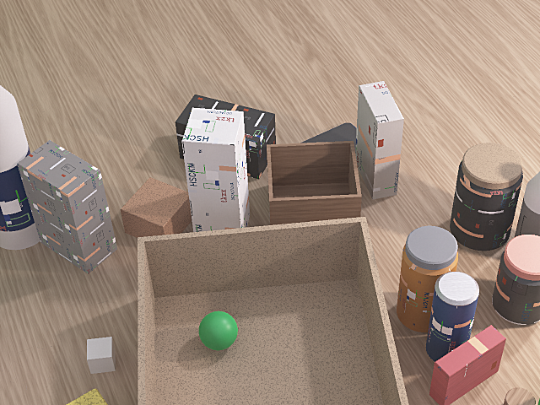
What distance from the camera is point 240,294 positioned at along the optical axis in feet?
4.344

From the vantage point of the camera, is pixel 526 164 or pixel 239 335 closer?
pixel 239 335

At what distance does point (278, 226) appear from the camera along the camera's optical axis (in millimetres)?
1252

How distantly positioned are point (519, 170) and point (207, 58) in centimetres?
64.7

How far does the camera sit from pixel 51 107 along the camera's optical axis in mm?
1620

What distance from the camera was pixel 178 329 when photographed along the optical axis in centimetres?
128.6

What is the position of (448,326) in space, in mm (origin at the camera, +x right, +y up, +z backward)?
(219, -153, -1174)

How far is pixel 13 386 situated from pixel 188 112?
494 millimetres

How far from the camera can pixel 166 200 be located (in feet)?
4.551

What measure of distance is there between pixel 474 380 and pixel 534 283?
0.145 m

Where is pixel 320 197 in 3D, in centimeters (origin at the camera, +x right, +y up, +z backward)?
(7.0, 0.6, -133.6)

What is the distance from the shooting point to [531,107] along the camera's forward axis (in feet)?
5.199

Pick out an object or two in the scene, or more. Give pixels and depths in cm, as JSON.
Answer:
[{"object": "can", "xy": [451, 313], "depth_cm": 115.4}, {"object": "ball", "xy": [218, 331], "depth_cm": 122.6}]

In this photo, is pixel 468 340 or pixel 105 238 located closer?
pixel 468 340

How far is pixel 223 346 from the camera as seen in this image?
123.5 cm

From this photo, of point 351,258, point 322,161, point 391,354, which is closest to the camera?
point 391,354

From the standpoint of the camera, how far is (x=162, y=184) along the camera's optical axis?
4.627 feet

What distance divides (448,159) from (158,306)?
518 mm
